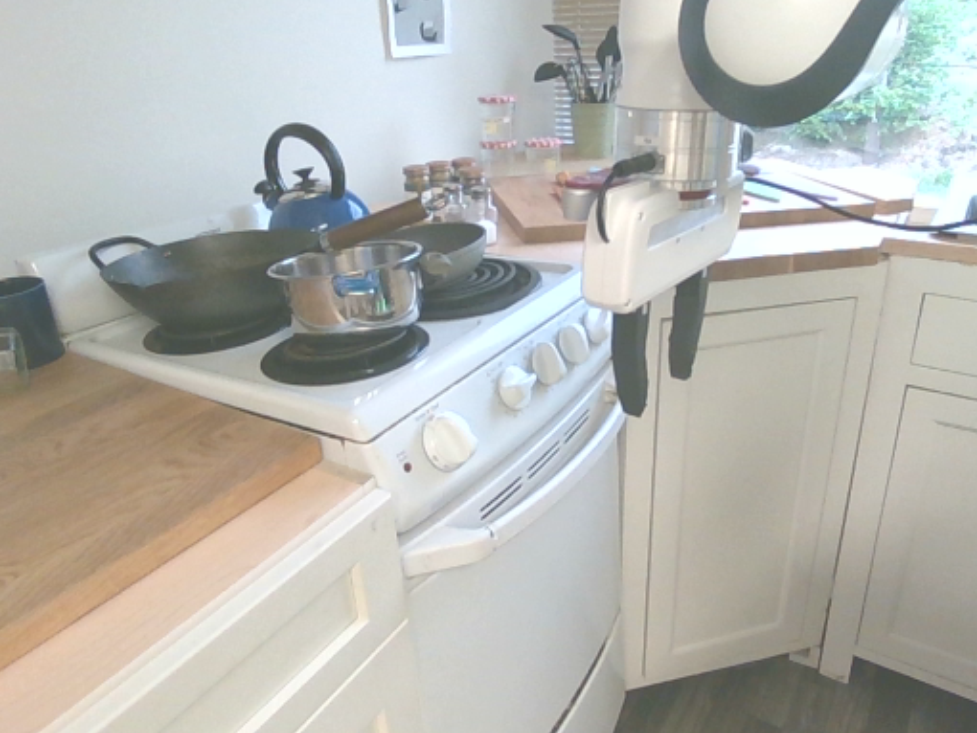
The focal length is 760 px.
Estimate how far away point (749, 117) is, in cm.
41.2
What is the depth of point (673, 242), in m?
0.541
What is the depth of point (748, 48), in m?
0.380
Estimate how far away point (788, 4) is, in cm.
36.6
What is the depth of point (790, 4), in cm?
36.6
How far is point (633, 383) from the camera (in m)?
0.572
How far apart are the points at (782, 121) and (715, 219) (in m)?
0.191
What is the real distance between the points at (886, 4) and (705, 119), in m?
0.150
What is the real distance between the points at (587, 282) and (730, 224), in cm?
18.2
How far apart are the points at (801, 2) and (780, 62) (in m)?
0.028
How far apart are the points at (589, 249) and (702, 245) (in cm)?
12.7
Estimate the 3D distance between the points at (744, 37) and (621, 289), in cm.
17.3
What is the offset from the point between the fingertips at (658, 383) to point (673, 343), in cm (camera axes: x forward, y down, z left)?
2.5, -3.3, -1.8
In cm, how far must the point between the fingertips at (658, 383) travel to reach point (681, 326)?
5.5
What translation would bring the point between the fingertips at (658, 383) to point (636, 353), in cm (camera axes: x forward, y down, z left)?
-6.4, -2.6, 2.8
